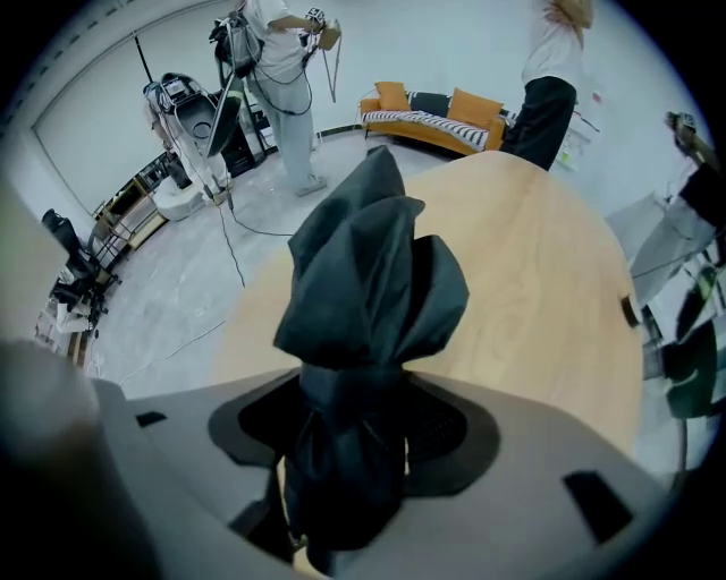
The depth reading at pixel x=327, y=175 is 126 cm.
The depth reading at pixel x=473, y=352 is 11 cm.
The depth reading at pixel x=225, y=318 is 67 cm.
